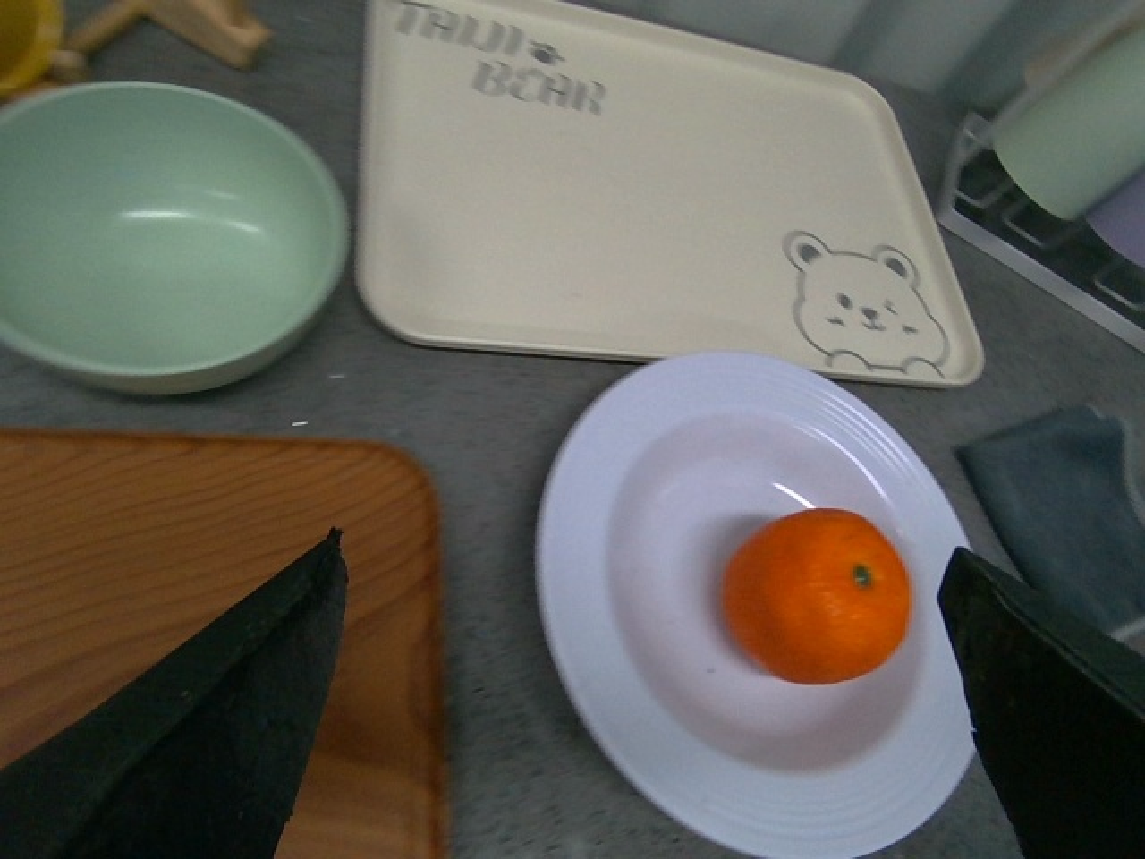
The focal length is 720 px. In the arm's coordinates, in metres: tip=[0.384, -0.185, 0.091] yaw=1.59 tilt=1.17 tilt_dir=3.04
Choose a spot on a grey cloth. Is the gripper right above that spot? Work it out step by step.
Grey cloth: pixel (1056, 478)
Spot straight below the gripper: (439, 796)
Gap right in the picture ≈ 0.340 m
Gap up in the picture ≈ 0.186 m
Picture right, in the arm's axes = (cos(yaw), sin(yaw)) = (cos(1.59), sin(1.59)) = (-0.019, 1.000)
Picture up, in the arm's axes = (-sin(yaw), cos(yaw)) = (-1.000, -0.019)
Move = gap right × picture right + gap up × picture up = 0.340 × (-0.019, 1.000) + 0.186 × (-1.000, -0.019) = (-0.192, 0.336) m
Goal = tip + move = (0.384, -0.185) + (-0.192, 0.336) = (0.192, 0.151) m
Length of the move = √((-0.192)² + 0.336²) = 0.387 m
Lined up (within 0.02 m)? 0.387 ≥ 0.02, so no
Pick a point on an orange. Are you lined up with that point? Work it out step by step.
Orange: pixel (816, 586)
Spot straight below the gripper: (439, 796)
Gap right in the picture ≈ 0.121 m
Gap up in the picture ≈ 0.068 m
Picture right, in the arm's axes = (cos(yaw), sin(yaw)) = (cos(1.59), sin(1.59)) = (-0.019, 1.000)
Picture up, in the arm's axes = (-sin(yaw), cos(yaw)) = (-1.000, -0.019)
Move = gap right × picture right + gap up × picture up = 0.121 × (-0.019, 1.000) + 0.068 × (-1.000, -0.019) = (-0.070, 0.120) m
Goal = tip + move = (0.384, -0.185) + (-0.070, 0.120) = (0.314, -0.065) m
Length of the move = √((-0.070)² + 0.120²) = 0.139 m
Lined up (within 0.02 m)? 0.139 ≥ 0.02, so no
